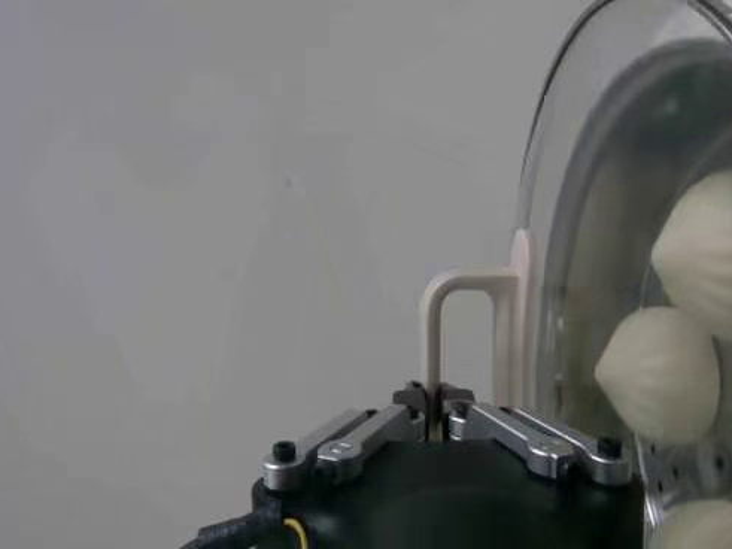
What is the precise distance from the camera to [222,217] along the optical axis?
552 millimetres

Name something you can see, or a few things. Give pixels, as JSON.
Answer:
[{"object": "cover", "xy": [580, 179]}]

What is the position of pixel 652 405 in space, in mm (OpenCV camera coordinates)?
(156, 71, 253)

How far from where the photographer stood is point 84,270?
0.57 metres

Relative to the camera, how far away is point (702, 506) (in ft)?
0.73

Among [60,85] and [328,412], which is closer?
[328,412]

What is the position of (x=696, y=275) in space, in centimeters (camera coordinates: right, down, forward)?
(14.4, 0.0, 20.1)

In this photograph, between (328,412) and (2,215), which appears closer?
(328,412)

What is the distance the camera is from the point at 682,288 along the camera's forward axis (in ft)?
0.69

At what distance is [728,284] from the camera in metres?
0.19

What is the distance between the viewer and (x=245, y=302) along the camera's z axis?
546 mm

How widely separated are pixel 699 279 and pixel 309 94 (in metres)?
0.45

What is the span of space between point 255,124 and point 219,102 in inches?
1.90

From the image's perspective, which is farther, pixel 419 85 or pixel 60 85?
pixel 60 85

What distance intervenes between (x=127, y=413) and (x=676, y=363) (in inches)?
21.32

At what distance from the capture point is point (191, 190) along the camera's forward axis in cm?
55.7

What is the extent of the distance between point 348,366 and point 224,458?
0.556ft

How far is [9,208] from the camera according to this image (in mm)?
577
